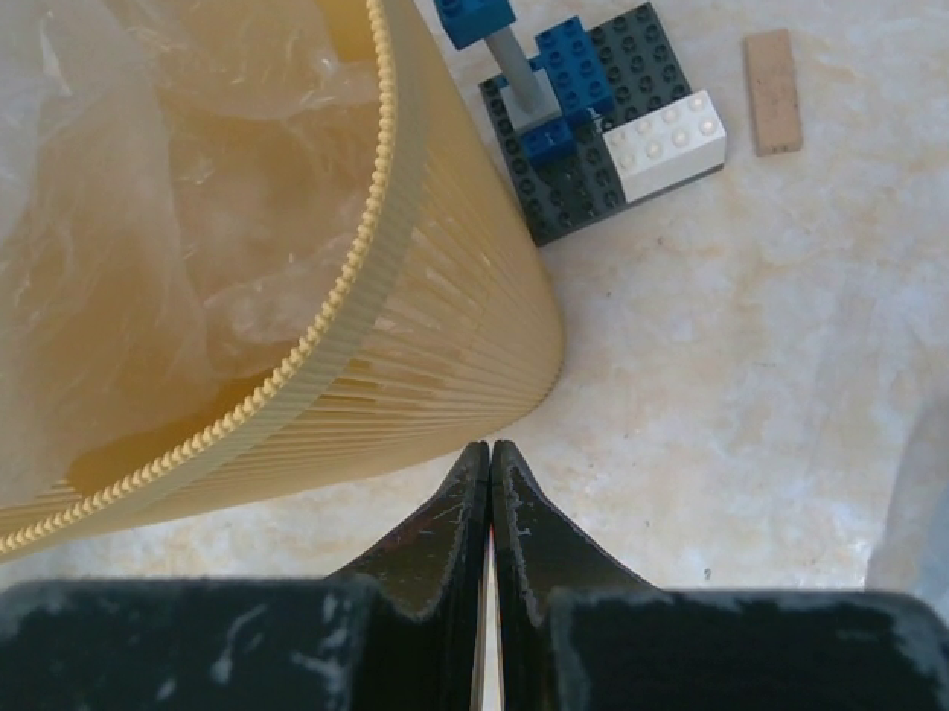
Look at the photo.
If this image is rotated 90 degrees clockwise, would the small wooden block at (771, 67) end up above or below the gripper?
below

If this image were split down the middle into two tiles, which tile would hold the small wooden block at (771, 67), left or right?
right

